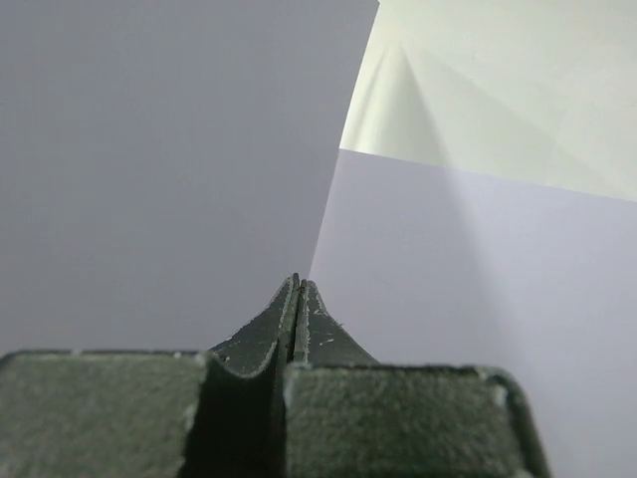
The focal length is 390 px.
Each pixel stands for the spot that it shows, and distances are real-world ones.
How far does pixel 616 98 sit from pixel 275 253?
642 millimetres

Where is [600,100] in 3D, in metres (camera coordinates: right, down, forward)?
(0.468, -0.233, 0.635)

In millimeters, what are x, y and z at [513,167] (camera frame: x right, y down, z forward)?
(353, -133, 697)

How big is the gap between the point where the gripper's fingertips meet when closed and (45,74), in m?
0.376

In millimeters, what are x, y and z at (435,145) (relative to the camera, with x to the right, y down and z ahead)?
(241, -194, 791)

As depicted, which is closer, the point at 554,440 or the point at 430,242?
the point at 554,440

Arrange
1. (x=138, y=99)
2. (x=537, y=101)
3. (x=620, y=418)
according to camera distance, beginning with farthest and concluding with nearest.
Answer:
1. (x=537, y=101)
2. (x=620, y=418)
3. (x=138, y=99)

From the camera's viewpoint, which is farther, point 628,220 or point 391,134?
point 391,134

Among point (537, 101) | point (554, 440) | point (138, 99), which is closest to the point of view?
point (138, 99)

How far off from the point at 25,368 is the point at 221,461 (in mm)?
24

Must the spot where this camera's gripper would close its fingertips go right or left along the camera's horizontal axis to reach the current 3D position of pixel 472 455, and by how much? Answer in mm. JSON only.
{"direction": "right", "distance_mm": 18}

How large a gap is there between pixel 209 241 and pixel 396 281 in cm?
37.3

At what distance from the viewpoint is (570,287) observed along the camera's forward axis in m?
0.597

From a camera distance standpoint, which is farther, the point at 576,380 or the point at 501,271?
the point at 501,271

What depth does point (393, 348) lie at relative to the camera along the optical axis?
29.87 inches

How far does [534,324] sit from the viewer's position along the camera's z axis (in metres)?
0.617

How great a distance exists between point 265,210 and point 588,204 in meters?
0.532

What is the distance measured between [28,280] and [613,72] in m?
0.883

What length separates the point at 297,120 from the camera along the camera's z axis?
0.718 m

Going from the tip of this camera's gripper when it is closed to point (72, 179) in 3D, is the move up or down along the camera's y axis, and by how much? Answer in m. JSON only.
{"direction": "up", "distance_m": 0.084}

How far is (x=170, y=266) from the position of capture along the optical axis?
0.563 meters

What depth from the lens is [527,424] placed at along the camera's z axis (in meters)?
0.031

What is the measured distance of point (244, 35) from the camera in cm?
55.5

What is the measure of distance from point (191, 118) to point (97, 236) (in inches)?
7.65

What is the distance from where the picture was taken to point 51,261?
423 mm

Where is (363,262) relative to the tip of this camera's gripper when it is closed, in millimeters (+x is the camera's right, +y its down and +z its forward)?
(104, 26, 675)

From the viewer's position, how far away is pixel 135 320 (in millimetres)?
539
